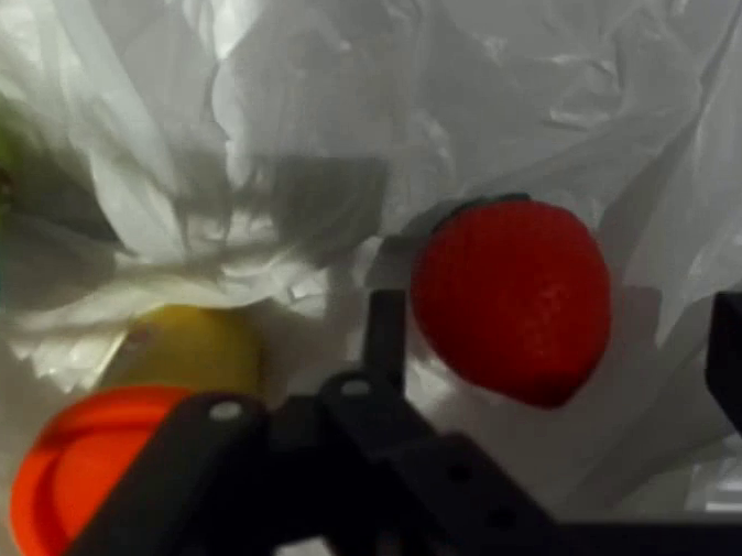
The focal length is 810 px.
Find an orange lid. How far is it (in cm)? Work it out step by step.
Pixel: (89, 424)
Edges: (15, 539), (136, 386)
Size in pixels = sqrt((136 - 15)^2 + (539 - 386)^2) = 195 px
Actual size: about 3.6 cm
Depth = focal length * actual size / size in pixels = 810 * 3.6 / 195 = 15.0 cm
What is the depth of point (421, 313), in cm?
17.9
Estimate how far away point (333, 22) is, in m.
0.17
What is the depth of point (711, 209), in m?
0.20
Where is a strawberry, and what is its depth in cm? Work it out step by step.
Pixel: (511, 286)
Edges: (419, 259), (608, 330)
Size in pixels = sqrt((608 - 419)^2 + (330 - 259)^2) = 202 px
Actual size: about 4.4 cm
Depth = focal length * actual size / size in pixels = 810 * 4.4 / 202 = 17.6 cm
